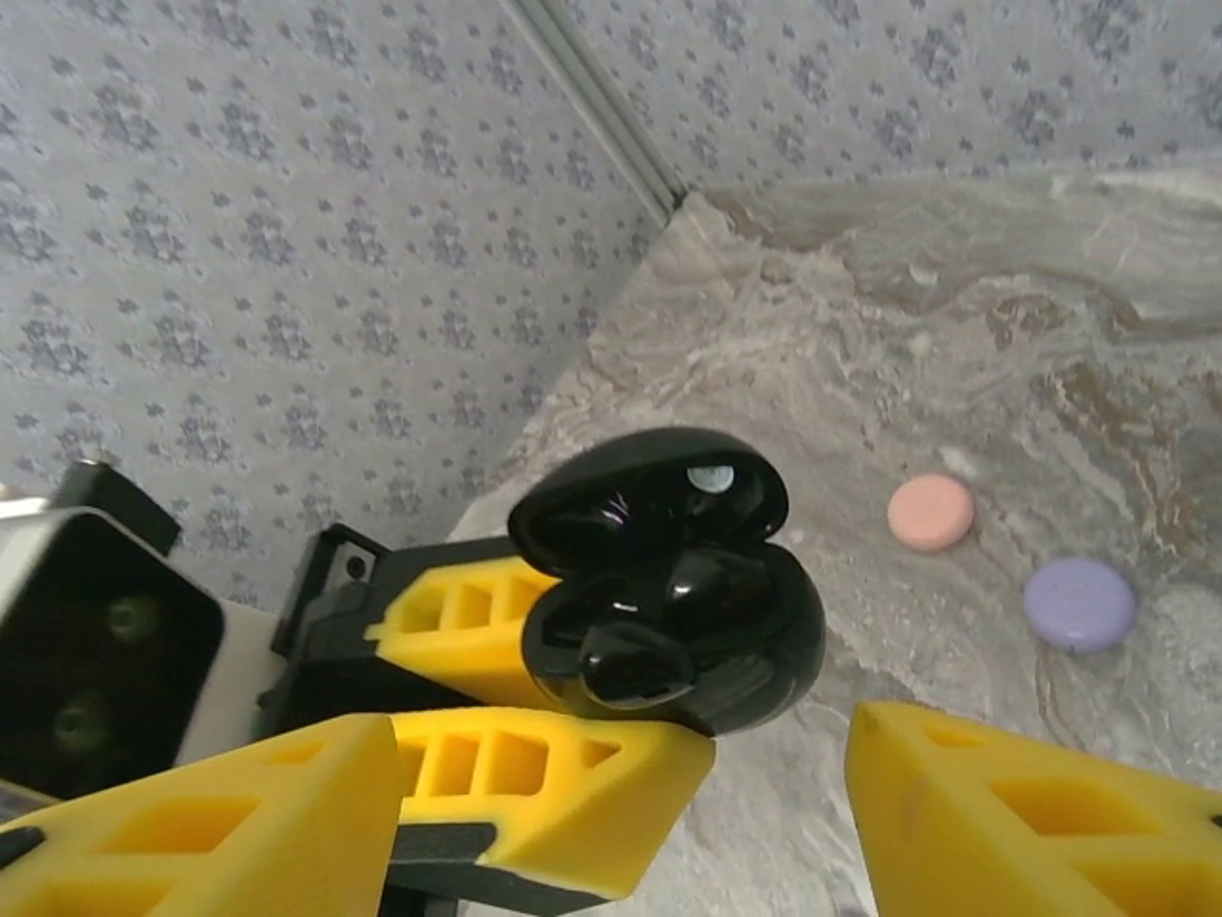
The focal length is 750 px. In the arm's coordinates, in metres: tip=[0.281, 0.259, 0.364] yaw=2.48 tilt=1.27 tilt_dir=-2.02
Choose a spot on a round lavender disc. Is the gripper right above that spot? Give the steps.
Round lavender disc: pixel (1079, 602)
Going straight down, the gripper lands: below the picture
Gap right in the picture ≈ 0.067 m
Gap up in the picture ≈ 0.164 m
Picture right, in the arm's axes = (cos(yaw), sin(yaw)) = (cos(2.48), sin(2.48)) = (-0.789, 0.614)
Picture up, in the arm's axes = (-sin(yaw), cos(yaw)) = (-0.614, -0.789)
Move = gap right × picture right + gap up × picture up = 0.067 × (-0.789, 0.614) + 0.164 × (-0.614, -0.789) = (-0.154, -0.088) m
New position = tip + move = (0.281, 0.259) + (-0.154, -0.088) = (0.127, 0.171) m
Length of the move = √((-0.154)² + (-0.088)²) = 0.177 m
Lined up (within 0.02 m)? 0.177 ≥ 0.02, so no
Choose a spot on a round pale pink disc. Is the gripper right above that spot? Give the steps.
Round pale pink disc: pixel (934, 512)
Going straight down, the gripper lands: below the picture
Gap right in the picture ≈ 0.018 m
Gap up in the picture ≈ 0.245 m
Picture right, in the arm's axes = (cos(yaw), sin(yaw)) = (cos(2.48), sin(2.48)) = (-0.789, 0.614)
Picture up, in the arm's axes = (-sin(yaw), cos(yaw)) = (-0.614, -0.789)
Move = gap right × picture right + gap up × picture up = 0.018 × (-0.789, 0.614) + 0.245 × (-0.614, -0.789) = (-0.165, -0.182) m
New position = tip + move = (0.281, 0.259) + (-0.165, -0.182) = (0.116, 0.077) m
Length of the move = √((-0.165)² + (-0.182)²) = 0.246 m
Lined up (within 0.02 m)? 0.246 ≥ 0.02, so no
